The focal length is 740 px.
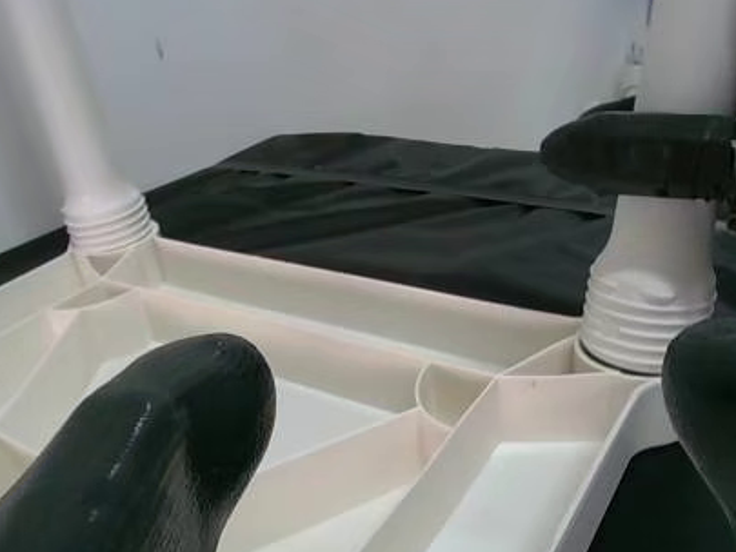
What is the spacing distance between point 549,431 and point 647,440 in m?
0.038

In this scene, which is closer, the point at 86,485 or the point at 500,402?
the point at 86,485

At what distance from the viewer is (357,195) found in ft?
2.036

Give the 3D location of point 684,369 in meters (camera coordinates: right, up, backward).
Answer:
(0.041, -0.012, -0.091)

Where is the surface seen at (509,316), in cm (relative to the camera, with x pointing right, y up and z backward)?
(6.2, -1.8, -31.5)

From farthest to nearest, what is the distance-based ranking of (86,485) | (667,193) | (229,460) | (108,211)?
(108,211), (667,193), (229,460), (86,485)

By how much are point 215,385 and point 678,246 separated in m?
0.222

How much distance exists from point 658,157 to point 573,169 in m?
0.032

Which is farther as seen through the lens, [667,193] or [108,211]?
[108,211]

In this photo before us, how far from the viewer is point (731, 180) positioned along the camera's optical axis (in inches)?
8.96

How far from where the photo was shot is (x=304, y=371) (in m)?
0.357

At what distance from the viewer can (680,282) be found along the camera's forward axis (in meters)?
0.267

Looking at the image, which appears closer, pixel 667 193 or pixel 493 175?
pixel 667 193

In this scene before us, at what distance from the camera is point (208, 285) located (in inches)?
16.19

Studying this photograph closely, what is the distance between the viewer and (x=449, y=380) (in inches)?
12.02

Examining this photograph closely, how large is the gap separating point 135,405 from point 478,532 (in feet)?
0.666

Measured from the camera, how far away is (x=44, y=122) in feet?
1.372

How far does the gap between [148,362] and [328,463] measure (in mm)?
196

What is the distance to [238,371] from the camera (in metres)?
0.091

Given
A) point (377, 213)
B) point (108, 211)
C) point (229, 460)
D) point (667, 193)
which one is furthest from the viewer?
point (377, 213)

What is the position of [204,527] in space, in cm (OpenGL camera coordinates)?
(-1.8, -2.8, -7.9)

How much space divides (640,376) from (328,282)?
158mm

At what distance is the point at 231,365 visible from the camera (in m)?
0.090
